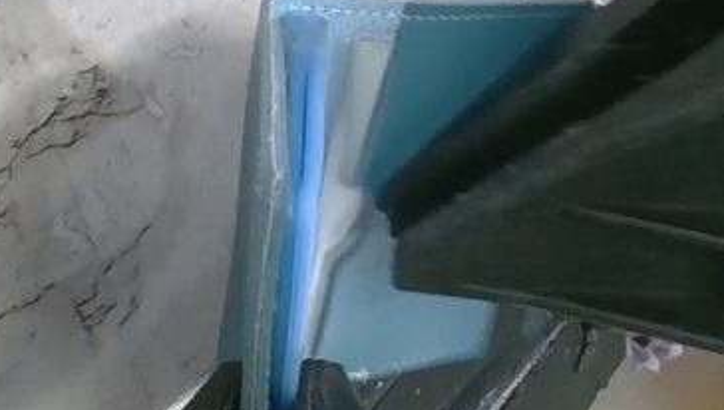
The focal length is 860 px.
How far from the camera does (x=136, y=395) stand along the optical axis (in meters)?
0.199

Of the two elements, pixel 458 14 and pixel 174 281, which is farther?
pixel 174 281

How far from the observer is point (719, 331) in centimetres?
17.5

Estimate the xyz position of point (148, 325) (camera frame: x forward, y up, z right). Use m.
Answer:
(0.200, -0.028, -0.051)

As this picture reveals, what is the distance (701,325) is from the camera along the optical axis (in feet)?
0.578

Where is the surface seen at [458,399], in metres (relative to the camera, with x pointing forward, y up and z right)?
(0.327, -0.074, 0.037)

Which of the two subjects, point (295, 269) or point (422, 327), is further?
point (422, 327)

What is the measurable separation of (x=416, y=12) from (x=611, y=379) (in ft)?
1.097

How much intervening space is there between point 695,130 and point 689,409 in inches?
18.92

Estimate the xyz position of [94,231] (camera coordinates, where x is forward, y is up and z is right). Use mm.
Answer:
(185, -6, -58)

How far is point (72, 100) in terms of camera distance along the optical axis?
17.8cm

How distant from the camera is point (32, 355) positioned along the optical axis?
6.89 inches

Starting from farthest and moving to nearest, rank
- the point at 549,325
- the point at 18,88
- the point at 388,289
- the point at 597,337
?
1. the point at 597,337
2. the point at 549,325
3. the point at 388,289
4. the point at 18,88

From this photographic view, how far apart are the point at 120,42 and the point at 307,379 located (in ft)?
0.309

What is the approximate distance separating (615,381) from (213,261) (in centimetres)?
31.0

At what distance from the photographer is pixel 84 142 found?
0.182 m

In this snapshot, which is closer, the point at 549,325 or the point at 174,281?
the point at 174,281

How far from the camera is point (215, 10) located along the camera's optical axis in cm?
20.9

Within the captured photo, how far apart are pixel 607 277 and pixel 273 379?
0.083 metres

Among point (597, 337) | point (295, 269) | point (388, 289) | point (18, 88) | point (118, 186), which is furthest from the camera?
point (597, 337)

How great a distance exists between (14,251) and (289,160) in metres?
0.069

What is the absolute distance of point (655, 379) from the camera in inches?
20.37

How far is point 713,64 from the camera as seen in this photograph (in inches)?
6.03
